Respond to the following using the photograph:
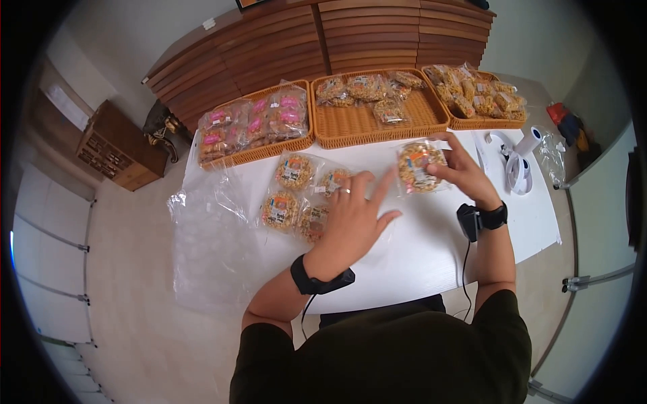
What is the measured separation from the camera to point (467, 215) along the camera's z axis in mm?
275

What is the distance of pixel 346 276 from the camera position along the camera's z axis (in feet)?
1.006

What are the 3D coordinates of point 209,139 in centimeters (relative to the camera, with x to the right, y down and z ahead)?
(-32.3, -16.8, 49.5)

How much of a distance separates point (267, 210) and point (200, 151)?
28.4cm

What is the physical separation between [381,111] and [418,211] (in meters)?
0.264

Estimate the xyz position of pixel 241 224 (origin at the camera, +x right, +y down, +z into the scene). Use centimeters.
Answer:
(-19.4, 5.7, 45.0)

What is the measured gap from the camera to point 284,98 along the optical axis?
49.6cm

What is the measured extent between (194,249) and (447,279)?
0.593m

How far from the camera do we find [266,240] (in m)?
0.439

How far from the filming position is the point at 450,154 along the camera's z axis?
0.286m

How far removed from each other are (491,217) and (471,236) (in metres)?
0.053

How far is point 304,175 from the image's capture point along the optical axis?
1.406 ft

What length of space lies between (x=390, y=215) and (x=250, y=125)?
412 millimetres

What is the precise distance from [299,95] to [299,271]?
456 millimetres

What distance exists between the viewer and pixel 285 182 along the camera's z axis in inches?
16.85

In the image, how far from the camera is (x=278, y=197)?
0.423 metres

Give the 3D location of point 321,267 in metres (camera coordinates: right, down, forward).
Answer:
(-0.005, 0.093, 0.275)

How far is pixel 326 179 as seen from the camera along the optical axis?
444mm
